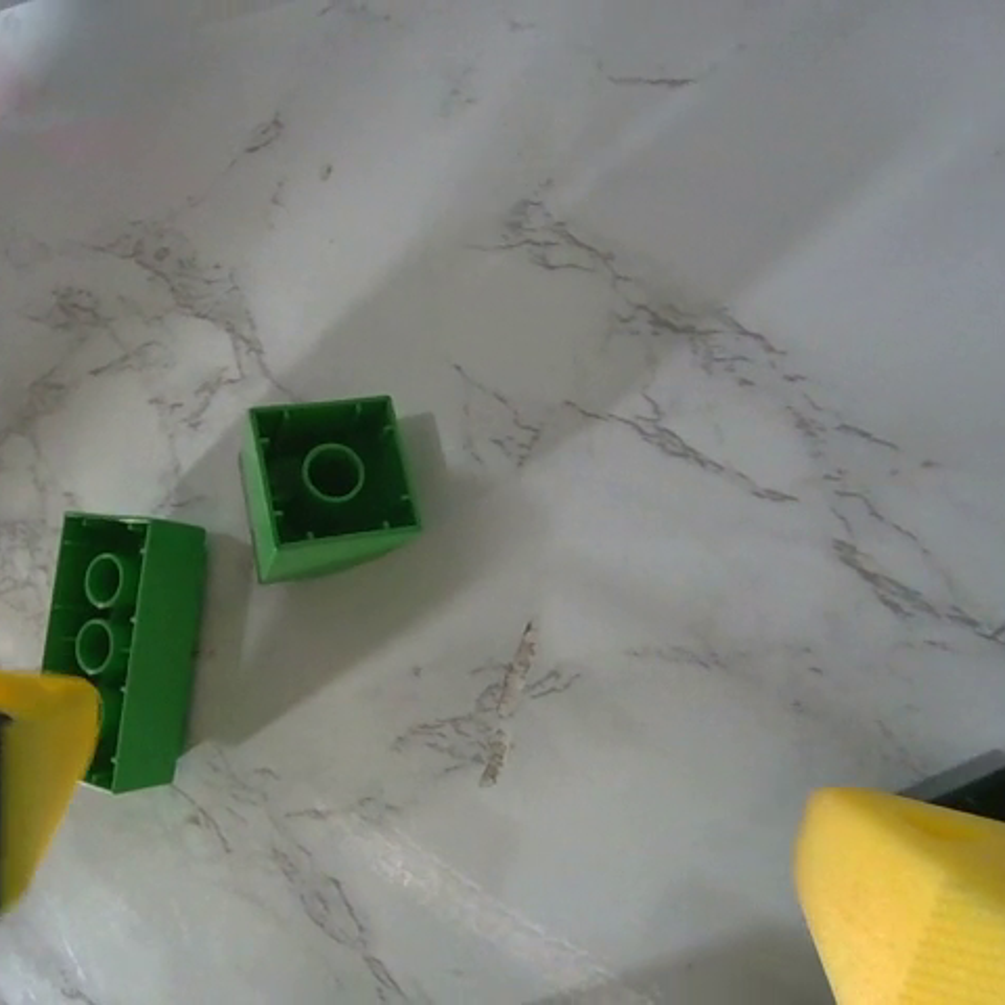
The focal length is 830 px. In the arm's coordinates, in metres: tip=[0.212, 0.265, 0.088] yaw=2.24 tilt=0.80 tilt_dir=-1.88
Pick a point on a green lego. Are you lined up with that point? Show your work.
Green lego: pixel (128, 587)
Spot straight below the gripper: (590, 769)
Error right in the picture ≈ -0.103 m
Error up in the picture ≈ 0.038 m
Picture right, in the arm's axes = (cos(yaw), sin(yaw)) = (cos(2.24), sin(2.24)) = (-0.620, 0.784)
Picture up, in the arm's axes = (-sin(yaw), cos(yaw)) = (-0.784, -0.620)
Move = error right × picture right + error up × picture up = -0.103 × (-0.620, 0.784) + 0.038 × (-0.784, -0.620) = (0.034, -0.104) m
New position = tip + move = (0.212, 0.265) + (0.034, -0.104) = (0.246, 0.161) m
Length of the move = √(0.034² + (-0.104)²) = 0.109 m
Lined up (within 0.02 m)? 0.109 ≥ 0.02, so no
